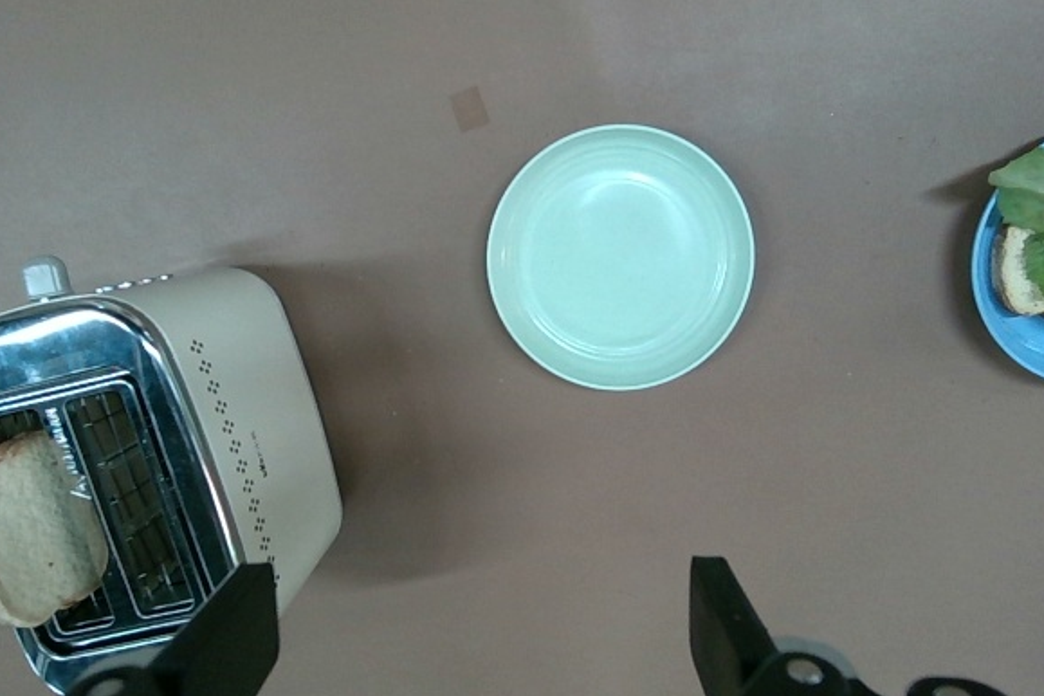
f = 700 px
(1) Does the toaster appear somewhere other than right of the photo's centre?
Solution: yes
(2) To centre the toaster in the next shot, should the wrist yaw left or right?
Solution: left
